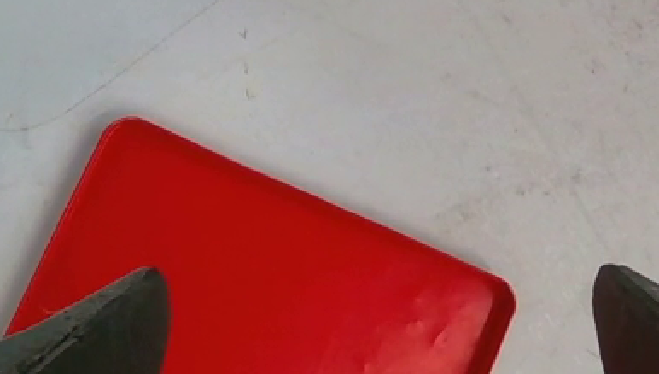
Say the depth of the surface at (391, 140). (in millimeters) 345 mm.
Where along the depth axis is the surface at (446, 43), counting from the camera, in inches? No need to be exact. 14 in.
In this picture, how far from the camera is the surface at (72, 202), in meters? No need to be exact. 0.32 m.
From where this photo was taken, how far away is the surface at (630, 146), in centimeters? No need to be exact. 36 cm.
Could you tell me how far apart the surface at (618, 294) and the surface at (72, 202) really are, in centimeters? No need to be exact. 25 cm.
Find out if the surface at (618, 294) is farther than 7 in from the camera No.
